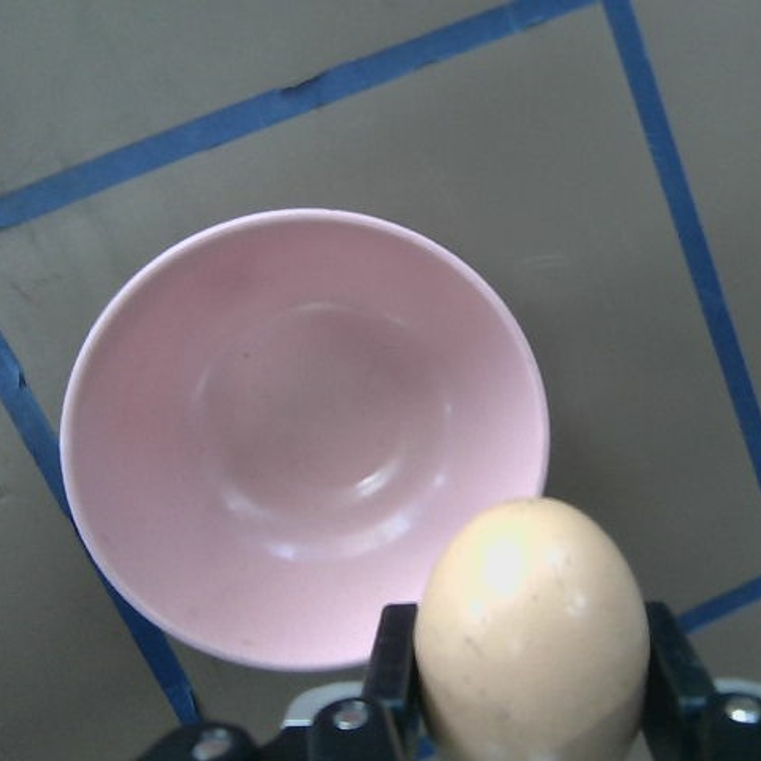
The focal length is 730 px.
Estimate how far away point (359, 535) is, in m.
0.255
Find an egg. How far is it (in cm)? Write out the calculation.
Pixel: (531, 633)
Opposite edges: (416, 629), (647, 629)
Size in the image = 647 - 416 = 231 px
Real size ≈ 4.4 cm
Distance from the camera = focal length × real size / size in the image = 730 × 4.4 / 231 = 13.9 cm
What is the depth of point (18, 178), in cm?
23.4
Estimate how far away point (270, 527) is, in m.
0.251
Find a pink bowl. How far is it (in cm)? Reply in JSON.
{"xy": [306, 395], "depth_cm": 25.3}
